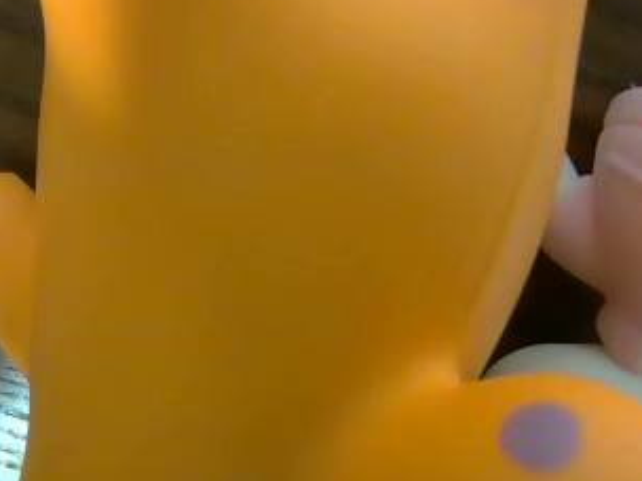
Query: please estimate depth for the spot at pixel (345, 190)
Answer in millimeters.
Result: 70mm.
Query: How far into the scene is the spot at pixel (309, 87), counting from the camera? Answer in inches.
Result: 2.7in.
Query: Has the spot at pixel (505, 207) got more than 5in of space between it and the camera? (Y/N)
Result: N.
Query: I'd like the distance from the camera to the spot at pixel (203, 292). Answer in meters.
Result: 0.073m.
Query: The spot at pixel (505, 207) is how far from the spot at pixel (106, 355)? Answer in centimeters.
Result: 4.6cm.
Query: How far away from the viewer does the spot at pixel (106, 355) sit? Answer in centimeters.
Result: 7.6cm.
